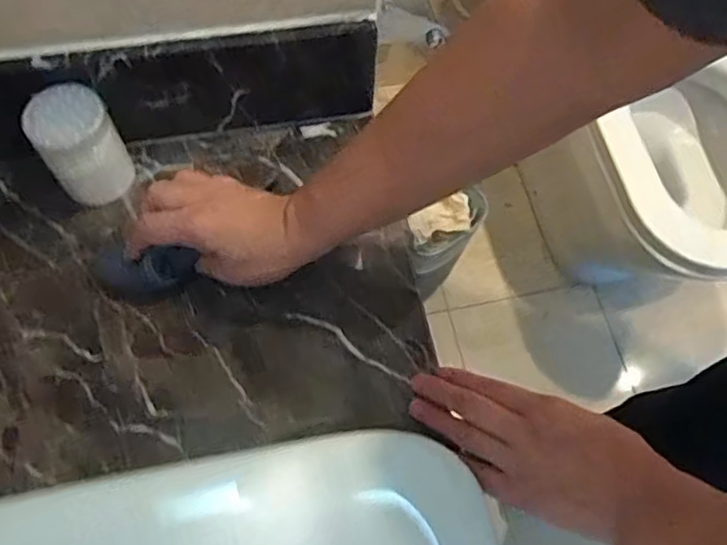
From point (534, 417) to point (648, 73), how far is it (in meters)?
0.223

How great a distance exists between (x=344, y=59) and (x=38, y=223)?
0.941ft

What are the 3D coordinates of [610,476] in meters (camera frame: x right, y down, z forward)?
(0.146, 0.121, 0.372)

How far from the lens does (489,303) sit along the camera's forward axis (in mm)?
1223

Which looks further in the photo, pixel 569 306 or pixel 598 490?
pixel 569 306

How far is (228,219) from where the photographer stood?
44.8cm

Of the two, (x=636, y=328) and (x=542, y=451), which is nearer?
(x=542, y=451)

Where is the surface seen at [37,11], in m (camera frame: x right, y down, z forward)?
(-0.222, -0.178, 0.435)

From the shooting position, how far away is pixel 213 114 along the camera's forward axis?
21.60 inches

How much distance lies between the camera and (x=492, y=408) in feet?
1.405

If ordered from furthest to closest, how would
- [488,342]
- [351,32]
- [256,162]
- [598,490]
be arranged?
[488,342] > [256,162] > [351,32] > [598,490]

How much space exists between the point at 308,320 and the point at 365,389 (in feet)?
0.234

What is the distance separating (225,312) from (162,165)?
0.496 ft

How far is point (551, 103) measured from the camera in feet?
1.081

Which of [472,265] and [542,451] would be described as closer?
[542,451]

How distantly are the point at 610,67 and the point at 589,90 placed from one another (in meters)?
0.018

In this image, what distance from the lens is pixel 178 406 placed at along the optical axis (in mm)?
463

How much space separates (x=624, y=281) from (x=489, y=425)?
36.45 inches

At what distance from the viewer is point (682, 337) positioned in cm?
120.1

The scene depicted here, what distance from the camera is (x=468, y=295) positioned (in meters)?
1.220

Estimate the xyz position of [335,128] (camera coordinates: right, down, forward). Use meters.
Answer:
(-0.025, -0.130, 0.575)

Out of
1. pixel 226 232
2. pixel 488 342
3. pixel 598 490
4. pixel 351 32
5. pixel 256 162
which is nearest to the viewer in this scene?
pixel 598 490

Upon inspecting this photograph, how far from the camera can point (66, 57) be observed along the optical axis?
0.470 metres
